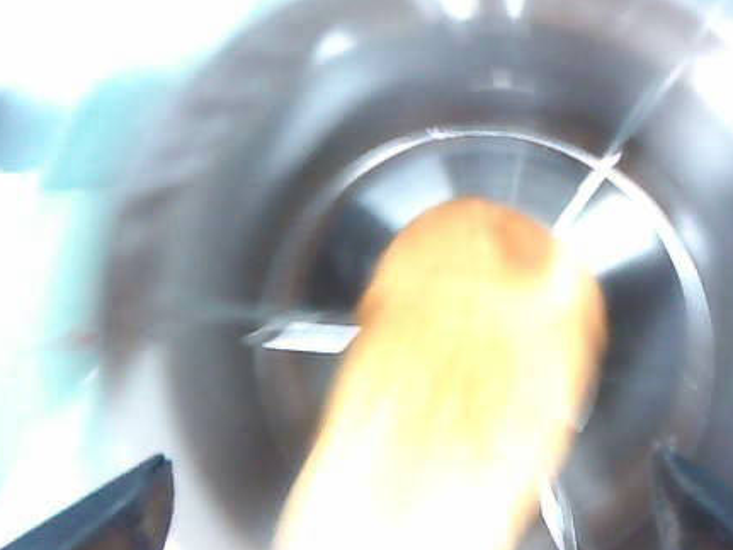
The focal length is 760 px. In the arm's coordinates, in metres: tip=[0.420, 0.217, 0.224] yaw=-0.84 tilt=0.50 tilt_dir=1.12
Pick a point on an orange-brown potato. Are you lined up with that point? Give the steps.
Orange-brown potato: at (468, 372)
Spot straight below the gripper: (454, 448)
Error right in the picture ~ 0.003 m
Error up in the picture ~ 0.016 m
Picture right, in the arm's axes = (cos(yaw), sin(yaw)) = (cos(-0.84), sin(-0.84)) = (0.667, -0.745)
Picture up, in the arm's axes = (-sin(yaw), cos(yaw)) = (0.745, 0.667)
Move = error right * picture right + error up * picture up = 0.003 * (0.667, -0.745) + 0.016 * (0.745, 0.667) = (0.014, 0.008) m
Target = tip + move = (0.420, 0.217) + (0.014, 0.008) = (0.434, 0.225) m
Distance to move = sqrt(0.014**2 + 0.008**2) = 0.016 m
Lined up (within 0.02 m)? 0.016 < 0.02, so yes
